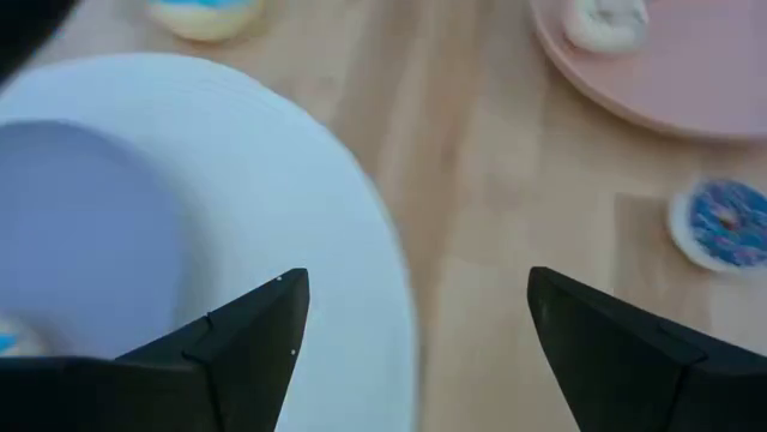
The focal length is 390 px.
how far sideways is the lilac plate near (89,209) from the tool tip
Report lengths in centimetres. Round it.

17 left

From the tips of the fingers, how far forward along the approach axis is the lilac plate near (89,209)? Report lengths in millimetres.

103

